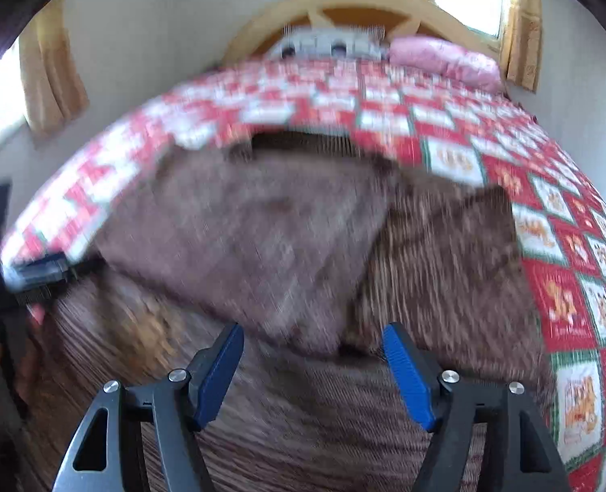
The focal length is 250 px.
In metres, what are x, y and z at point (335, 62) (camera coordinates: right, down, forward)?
(0.129, -0.792, 0.842)

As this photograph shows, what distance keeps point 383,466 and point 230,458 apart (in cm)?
7.2

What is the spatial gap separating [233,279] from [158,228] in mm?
101

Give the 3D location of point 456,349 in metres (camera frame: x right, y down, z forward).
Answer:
(0.078, 0.052, 0.101)

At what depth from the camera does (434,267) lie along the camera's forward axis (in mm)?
140

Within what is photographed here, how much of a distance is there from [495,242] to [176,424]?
0.687 feet

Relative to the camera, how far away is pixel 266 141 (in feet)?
0.842

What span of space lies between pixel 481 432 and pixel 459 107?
0.642 metres

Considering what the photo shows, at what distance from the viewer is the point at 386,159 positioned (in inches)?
8.19

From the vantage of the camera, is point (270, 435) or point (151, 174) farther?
point (151, 174)

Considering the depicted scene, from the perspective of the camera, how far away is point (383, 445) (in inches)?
3.17

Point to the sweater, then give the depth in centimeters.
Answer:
(270, 240), 16.5 centimeters

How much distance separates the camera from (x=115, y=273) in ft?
0.549

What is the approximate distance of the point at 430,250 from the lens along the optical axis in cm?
15.0

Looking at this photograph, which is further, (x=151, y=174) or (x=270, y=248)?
(x=151, y=174)

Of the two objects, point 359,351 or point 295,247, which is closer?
point 359,351

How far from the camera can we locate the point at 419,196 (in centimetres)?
19.5

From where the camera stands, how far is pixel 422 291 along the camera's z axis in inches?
5.18
